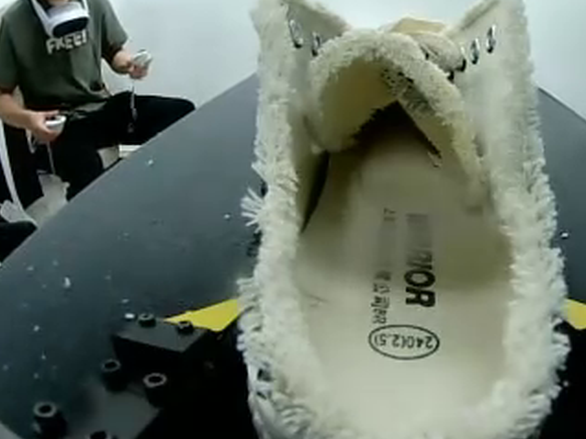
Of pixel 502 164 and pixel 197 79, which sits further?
pixel 197 79

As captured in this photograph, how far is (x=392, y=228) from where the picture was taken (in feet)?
0.42

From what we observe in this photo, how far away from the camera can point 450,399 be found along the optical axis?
71mm

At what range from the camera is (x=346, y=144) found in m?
0.16

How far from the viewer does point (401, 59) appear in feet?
0.36

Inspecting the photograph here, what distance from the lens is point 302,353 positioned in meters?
0.07

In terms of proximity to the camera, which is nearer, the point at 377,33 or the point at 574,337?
the point at 574,337

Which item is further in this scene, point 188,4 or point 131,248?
point 188,4

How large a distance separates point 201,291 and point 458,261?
95 millimetres

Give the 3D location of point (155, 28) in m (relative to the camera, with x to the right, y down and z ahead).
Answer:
(-0.721, -0.862, 1.631)

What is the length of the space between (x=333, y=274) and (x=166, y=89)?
1913mm

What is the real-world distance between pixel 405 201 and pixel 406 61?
0.05 metres

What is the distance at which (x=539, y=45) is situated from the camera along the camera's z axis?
373 millimetres

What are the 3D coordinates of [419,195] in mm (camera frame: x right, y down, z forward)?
(47, -9, 139)

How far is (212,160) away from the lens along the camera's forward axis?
0.25 metres

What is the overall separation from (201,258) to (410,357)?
0.347ft

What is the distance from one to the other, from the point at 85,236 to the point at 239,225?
0.09 metres

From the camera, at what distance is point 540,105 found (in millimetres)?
322

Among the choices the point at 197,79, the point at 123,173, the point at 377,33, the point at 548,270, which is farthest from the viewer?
the point at 197,79

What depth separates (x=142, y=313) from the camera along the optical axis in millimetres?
138

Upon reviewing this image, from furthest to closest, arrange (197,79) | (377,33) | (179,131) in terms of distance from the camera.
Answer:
(197,79) > (179,131) > (377,33)

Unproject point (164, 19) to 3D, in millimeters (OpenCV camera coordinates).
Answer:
(-667, -890, 1595)

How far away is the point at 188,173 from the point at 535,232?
0.21 meters
